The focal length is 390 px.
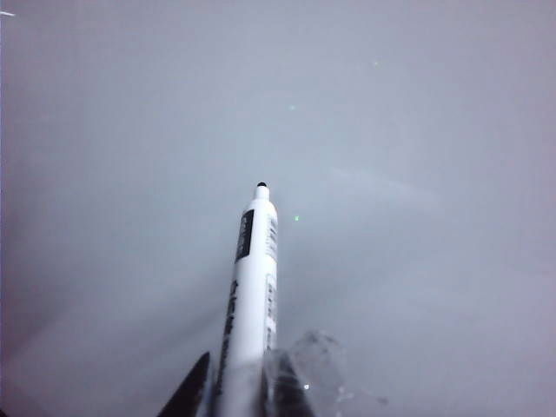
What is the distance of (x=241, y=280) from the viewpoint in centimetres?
12.1

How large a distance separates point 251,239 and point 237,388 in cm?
5.6

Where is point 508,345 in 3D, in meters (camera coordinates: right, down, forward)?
(0.101, 0.062, 0.177)

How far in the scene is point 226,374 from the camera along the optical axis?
0.307ft

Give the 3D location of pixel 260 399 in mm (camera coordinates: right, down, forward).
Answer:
(-5, 42, 86)

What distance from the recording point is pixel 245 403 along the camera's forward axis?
86mm

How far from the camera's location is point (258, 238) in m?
0.137

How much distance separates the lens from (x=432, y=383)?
0.598ft

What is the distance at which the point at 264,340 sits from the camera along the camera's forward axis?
10.4 cm

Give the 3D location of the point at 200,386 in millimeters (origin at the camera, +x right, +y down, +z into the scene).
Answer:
(-17, 38, 84)

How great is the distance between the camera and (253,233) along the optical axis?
0.139 meters

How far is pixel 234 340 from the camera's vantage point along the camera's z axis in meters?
0.102

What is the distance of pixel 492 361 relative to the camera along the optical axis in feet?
0.585
